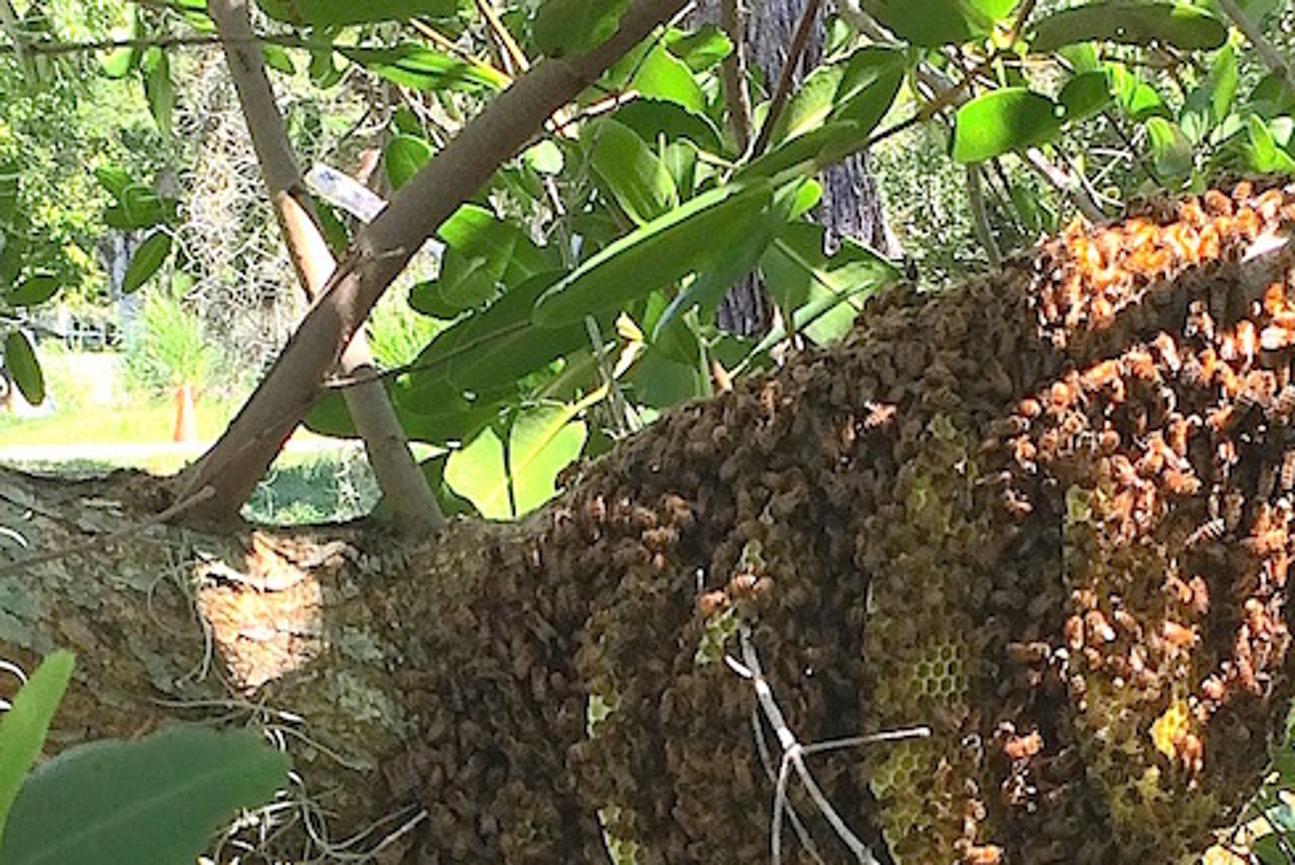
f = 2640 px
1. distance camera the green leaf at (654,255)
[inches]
About 31 inches.
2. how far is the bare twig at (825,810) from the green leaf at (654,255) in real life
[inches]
About 7 inches.
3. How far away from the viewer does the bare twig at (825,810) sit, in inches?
About 34 inches.
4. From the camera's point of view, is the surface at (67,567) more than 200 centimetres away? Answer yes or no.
No.
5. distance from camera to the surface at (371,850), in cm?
About 95 centimetres.
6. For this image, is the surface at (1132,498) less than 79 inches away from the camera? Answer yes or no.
Yes.
